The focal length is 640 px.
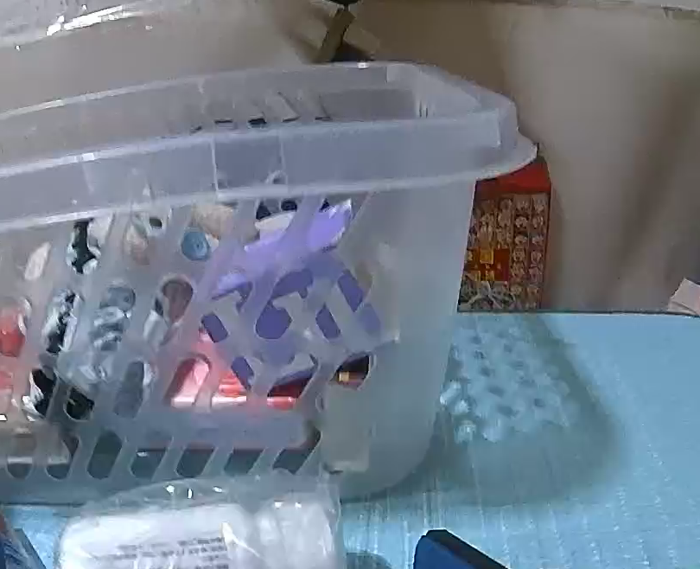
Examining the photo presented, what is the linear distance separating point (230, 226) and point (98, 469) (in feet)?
0.34

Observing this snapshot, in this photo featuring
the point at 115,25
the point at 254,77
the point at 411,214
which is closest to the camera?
the point at 411,214

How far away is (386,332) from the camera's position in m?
0.19

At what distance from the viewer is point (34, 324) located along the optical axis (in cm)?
17.1

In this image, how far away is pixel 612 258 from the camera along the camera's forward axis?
1.18 m

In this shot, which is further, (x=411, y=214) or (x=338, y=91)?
(x=338, y=91)

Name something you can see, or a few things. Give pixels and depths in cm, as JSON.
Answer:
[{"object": "blue mat", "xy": [652, 453], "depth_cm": 23.6}]

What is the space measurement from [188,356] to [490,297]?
3.240 feet

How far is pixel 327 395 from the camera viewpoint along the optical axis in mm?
197

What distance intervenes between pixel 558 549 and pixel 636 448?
7.2 cm

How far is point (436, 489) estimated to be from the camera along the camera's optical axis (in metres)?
0.22

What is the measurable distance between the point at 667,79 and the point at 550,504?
3.624ft

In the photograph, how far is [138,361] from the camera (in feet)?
0.59

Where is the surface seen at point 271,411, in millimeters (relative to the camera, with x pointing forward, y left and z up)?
(197, 24, -39)

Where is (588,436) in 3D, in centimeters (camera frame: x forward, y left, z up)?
(24.8, -10.0, -5.8)

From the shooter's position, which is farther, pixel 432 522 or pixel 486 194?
pixel 486 194

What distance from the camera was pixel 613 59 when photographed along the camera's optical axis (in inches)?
41.06

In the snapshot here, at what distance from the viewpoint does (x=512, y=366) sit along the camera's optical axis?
303 mm
